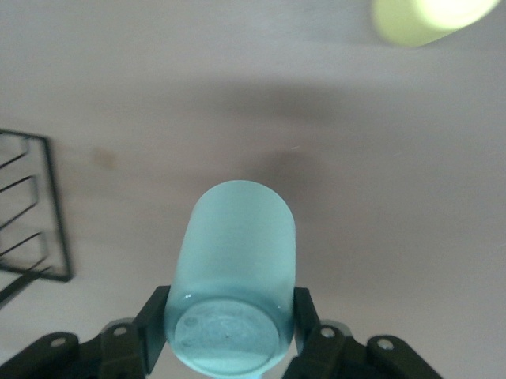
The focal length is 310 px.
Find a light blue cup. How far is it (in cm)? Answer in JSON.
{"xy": [229, 320], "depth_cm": 12.3}
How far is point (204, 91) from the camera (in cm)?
32.9
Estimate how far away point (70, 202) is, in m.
0.412
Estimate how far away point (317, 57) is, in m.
0.301
